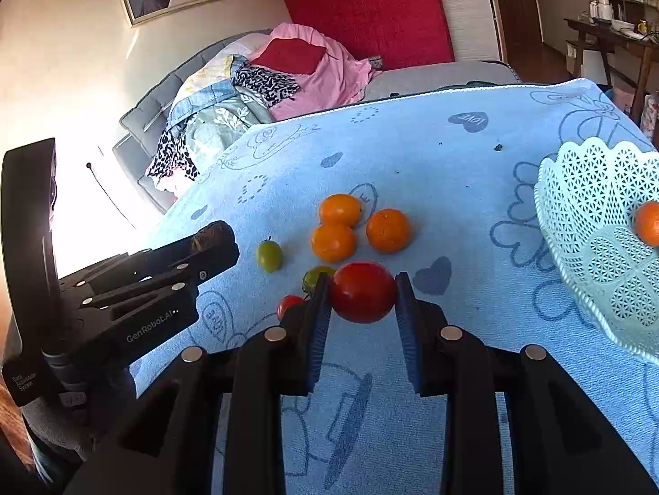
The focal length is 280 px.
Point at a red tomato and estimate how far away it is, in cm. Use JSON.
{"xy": [362, 294], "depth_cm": 11.2}
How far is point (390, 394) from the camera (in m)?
0.156
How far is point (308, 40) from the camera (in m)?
1.806
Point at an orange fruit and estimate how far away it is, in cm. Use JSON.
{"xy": [387, 228], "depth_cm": 23.4}
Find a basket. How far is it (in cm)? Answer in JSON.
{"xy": [592, 216], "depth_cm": 18.1}
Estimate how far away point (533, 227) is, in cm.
21.3
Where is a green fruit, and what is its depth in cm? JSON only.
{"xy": [269, 255], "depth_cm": 26.1}
